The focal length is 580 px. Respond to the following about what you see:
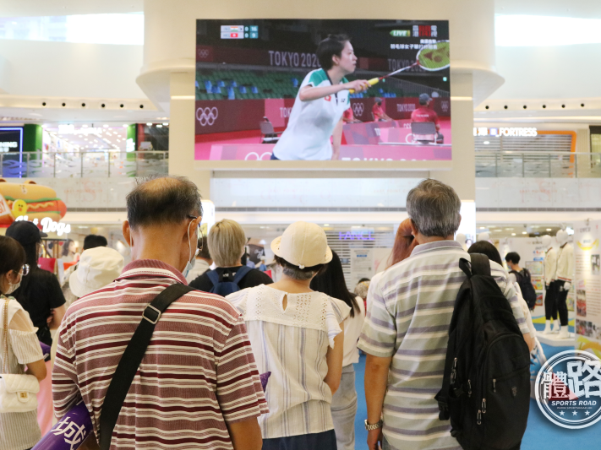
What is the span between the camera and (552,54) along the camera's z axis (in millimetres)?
14329

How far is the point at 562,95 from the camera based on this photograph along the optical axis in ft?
47.2

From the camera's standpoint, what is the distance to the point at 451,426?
202 centimetres

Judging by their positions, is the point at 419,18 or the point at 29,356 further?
the point at 419,18

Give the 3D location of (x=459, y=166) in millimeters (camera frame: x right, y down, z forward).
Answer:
(2618, -961, 9522)

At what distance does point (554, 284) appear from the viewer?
10.6m

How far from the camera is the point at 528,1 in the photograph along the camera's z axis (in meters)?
10.8

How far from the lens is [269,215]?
11.9m

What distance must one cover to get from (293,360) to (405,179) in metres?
9.28

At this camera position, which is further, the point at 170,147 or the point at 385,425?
the point at 170,147

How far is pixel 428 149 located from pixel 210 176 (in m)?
3.58

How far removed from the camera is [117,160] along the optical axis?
45.5 feet

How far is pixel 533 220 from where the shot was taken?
14229mm

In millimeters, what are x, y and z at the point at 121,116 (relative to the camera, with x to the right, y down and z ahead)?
(-4879, -2946, 15768)

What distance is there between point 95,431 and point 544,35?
735 inches

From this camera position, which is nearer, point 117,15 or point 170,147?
point 170,147

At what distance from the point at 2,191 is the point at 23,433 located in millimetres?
5180

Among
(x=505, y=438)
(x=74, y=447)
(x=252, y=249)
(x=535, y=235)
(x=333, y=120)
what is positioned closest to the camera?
(x=74, y=447)

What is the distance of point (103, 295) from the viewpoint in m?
1.22

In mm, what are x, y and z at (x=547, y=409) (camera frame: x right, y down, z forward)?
(1992, 1494, 4661)

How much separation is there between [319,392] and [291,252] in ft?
1.84

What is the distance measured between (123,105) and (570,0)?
10195 mm

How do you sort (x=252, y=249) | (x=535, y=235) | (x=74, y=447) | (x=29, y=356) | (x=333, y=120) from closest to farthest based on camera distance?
(x=74, y=447) → (x=29, y=356) → (x=333, y=120) → (x=252, y=249) → (x=535, y=235)
